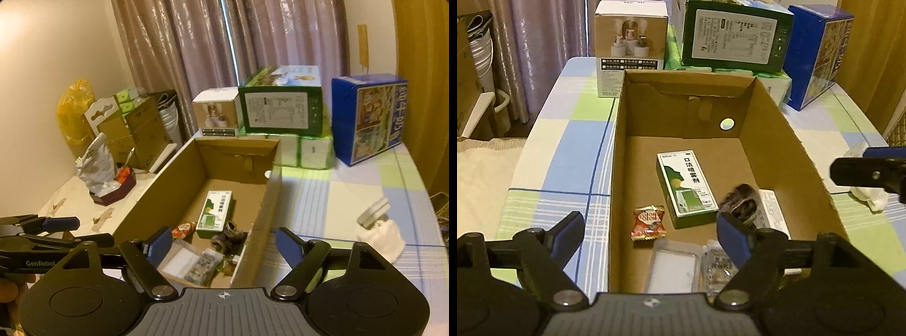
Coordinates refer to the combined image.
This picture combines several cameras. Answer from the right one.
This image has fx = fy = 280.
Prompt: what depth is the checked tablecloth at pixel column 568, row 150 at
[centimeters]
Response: about 45.9 centimeters

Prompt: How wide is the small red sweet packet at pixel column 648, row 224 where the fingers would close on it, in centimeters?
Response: about 3.4 centimeters

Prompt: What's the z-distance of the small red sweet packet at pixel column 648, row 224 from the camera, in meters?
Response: about 0.335 meters

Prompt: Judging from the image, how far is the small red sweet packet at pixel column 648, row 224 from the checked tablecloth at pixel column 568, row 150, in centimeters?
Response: about 20.2 centimeters

